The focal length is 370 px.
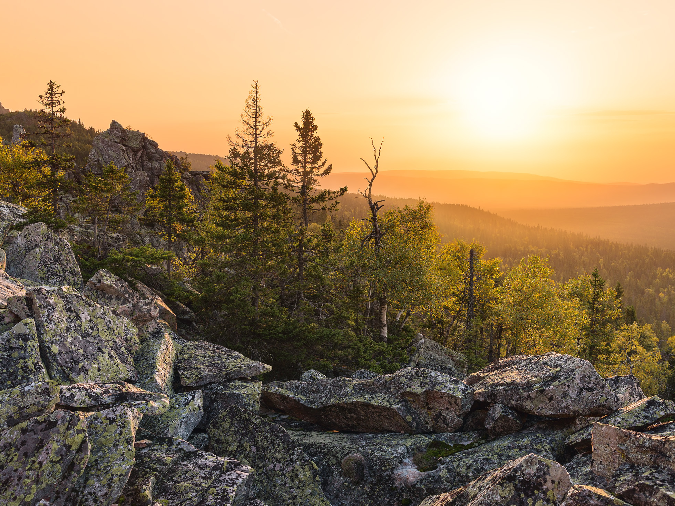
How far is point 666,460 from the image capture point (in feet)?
18.9

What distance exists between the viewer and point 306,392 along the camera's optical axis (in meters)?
12.9

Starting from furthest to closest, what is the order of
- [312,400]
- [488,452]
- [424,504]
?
[312,400] → [488,452] → [424,504]

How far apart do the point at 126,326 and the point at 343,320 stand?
18.4 m

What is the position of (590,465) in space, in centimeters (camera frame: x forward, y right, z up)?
(742, 500, -421)

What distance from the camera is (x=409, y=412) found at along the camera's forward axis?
10790mm

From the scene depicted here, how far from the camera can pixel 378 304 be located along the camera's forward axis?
39.0m

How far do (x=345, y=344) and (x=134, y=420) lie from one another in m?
17.4

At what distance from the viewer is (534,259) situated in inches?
2399

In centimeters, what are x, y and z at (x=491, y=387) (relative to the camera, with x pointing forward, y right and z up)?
(1061, 438, -383)

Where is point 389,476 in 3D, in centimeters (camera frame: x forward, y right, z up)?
(874, 122, -527)

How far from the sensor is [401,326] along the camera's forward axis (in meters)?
41.3

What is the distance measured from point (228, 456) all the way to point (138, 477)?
2.54 m

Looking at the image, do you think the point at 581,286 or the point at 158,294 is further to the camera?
the point at 581,286

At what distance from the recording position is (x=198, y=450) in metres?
7.53

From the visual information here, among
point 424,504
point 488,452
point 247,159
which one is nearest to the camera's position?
point 424,504

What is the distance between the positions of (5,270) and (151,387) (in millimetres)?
7403

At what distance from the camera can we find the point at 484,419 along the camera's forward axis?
10556 mm

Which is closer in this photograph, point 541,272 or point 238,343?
point 238,343

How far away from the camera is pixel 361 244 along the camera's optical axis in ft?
107

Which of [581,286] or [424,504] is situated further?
[581,286]

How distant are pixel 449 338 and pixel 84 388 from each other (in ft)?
174

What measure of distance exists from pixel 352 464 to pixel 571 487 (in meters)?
4.98
